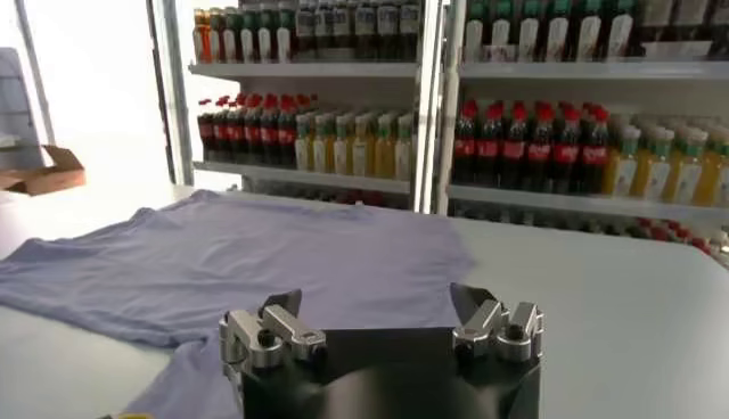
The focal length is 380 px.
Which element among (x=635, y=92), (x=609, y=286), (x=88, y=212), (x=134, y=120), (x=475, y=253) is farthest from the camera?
(x=134, y=120)

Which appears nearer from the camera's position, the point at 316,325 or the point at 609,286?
the point at 316,325

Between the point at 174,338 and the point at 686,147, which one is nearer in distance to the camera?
the point at 174,338

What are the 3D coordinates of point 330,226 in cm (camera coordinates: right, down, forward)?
(-5.9, 1.9, 59.9)

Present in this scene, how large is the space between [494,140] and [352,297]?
65.7 centimetres

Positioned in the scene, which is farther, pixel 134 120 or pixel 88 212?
pixel 134 120

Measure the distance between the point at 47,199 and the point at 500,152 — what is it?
0.963 m

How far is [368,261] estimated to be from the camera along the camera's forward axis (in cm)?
49.4

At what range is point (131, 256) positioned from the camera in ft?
1.610

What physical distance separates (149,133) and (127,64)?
1.281ft

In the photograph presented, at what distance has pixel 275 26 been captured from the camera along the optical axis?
1.082 metres

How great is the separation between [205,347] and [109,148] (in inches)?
98.66

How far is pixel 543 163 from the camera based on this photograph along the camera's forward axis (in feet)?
2.971

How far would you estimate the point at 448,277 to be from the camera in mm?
462

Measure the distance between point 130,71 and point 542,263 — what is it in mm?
2430

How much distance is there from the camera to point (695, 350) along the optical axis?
0.355 metres

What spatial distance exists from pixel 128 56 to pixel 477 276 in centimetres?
240.1

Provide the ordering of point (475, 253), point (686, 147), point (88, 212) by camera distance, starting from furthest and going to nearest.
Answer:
point (686, 147), point (88, 212), point (475, 253)

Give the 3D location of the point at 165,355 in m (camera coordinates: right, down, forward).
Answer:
(-0.179, 0.125, 0.331)

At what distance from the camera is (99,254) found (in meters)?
0.498

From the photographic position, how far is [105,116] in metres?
2.236

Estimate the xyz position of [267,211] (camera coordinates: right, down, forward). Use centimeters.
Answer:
(-17.5, -0.5, 65.2)

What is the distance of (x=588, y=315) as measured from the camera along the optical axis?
400 millimetres
